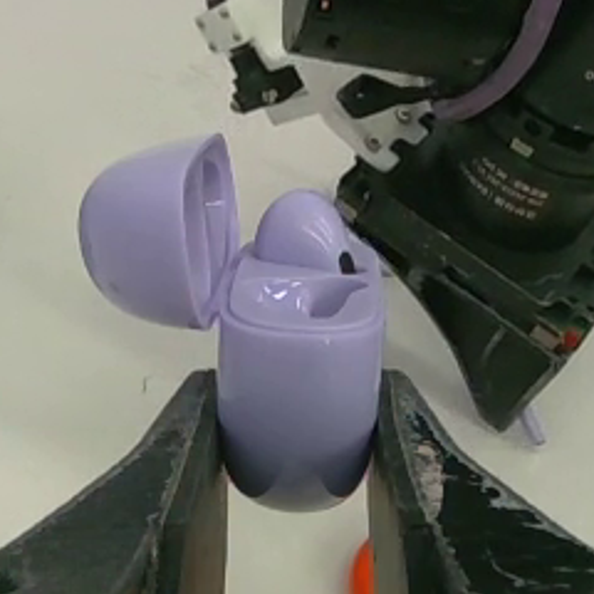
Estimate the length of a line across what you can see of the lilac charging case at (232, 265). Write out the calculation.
True size ≈ 4.6 cm
Opposite edges: (154, 152), (367, 459)
Size in the image = √((367 - 154)² + (459 - 152)²) = 374 px
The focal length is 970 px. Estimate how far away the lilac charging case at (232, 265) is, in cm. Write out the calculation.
Depth = focal length × true size / size in the image = 970 × 4.6 / 374 = 11.9 cm
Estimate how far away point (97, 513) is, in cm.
9.2
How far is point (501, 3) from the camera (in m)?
0.247
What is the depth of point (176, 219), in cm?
11.2
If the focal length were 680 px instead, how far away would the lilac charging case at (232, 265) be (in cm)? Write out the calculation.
Depth = focal length × true size / size in the image = 680 × 4.6 / 374 = 8.4 cm
